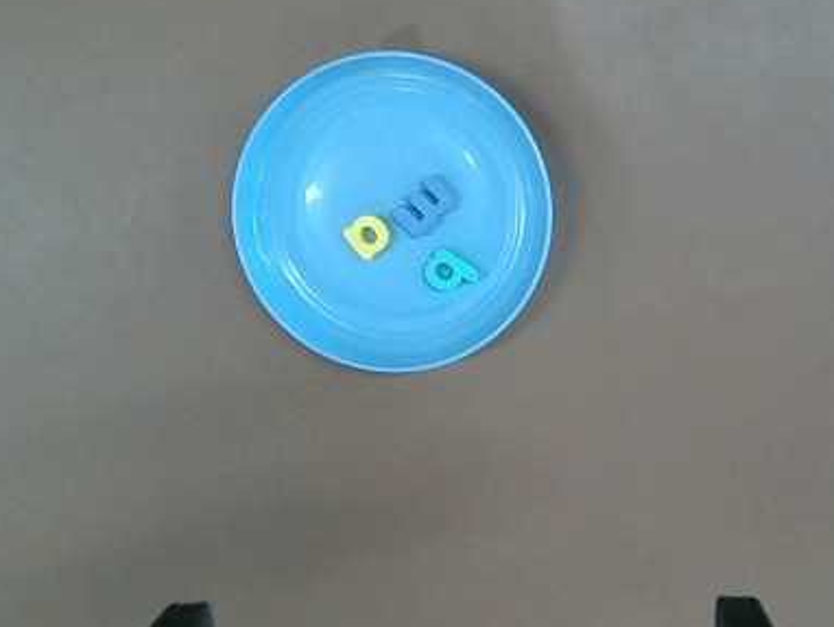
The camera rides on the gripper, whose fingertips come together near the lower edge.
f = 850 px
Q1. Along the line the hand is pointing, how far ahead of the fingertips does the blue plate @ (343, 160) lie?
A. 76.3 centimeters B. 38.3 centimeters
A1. B

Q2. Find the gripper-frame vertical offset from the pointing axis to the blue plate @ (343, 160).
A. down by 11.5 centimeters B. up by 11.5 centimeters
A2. B

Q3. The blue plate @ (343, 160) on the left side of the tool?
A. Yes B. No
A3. A

